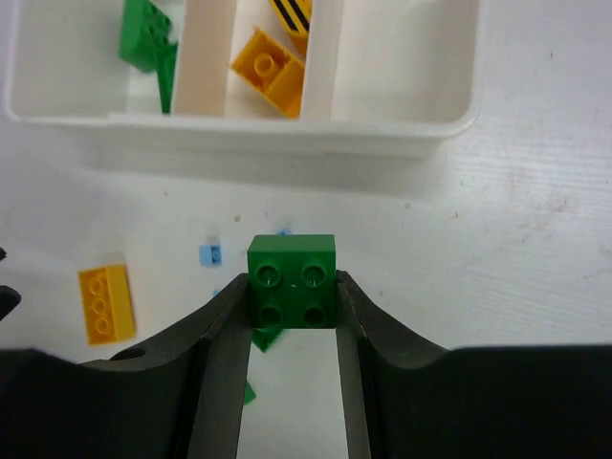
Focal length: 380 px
In real life, the one that is shorter in length out of the green lego @ (292, 268) and the yellow brick @ (105, 289) is the green lego.
Pushing the green lego @ (292, 268) to the yellow brick @ (105, 289) moves it, in depth from the camera, farther
If the robot picked up the yellow brick @ (105, 289), it would carry it to the green lego @ (292, 268) by moving it to the right in the frame.
